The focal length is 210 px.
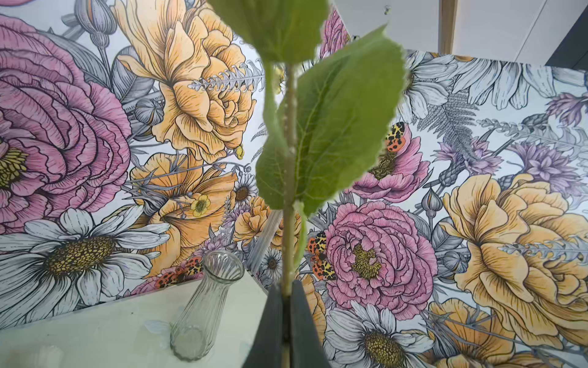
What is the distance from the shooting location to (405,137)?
0.646m

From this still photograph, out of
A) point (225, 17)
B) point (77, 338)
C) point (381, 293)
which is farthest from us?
point (381, 293)

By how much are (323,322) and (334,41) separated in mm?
909

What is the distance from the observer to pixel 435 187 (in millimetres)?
584

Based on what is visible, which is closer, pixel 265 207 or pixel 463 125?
pixel 463 125

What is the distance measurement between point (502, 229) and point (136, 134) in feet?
2.808

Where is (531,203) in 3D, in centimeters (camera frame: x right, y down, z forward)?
(56.8, 5.8, 47.7)

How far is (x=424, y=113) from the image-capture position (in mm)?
625

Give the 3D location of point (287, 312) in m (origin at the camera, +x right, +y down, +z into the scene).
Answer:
(0.000, 0.047, 0.077)

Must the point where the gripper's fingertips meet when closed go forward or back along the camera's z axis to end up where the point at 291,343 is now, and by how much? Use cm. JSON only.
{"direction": "back", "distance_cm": 2.9}

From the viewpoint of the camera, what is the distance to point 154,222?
0.518 metres

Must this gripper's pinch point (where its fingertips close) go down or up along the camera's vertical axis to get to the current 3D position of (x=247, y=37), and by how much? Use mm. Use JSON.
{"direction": "up", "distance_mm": 98}

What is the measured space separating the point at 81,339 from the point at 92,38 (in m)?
0.529

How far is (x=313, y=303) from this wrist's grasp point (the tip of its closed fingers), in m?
0.756

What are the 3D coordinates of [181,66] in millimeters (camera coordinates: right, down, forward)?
(-218, -214, 429)

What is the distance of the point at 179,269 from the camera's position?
64.0 cm

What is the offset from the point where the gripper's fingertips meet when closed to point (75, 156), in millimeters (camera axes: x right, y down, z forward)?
(-375, -84, 273)

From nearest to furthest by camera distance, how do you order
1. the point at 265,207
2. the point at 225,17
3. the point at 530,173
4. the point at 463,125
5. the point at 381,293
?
1. the point at 225,17
2. the point at 530,173
3. the point at 463,125
4. the point at 381,293
5. the point at 265,207

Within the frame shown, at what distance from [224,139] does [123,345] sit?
1.587ft

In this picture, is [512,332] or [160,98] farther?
[512,332]

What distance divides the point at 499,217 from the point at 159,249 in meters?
0.872

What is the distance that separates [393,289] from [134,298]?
71.4 cm

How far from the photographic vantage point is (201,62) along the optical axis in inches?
17.86

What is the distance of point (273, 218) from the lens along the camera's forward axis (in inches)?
34.16

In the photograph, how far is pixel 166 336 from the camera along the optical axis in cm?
49.0

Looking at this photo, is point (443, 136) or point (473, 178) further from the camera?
point (443, 136)

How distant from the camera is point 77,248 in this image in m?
0.423
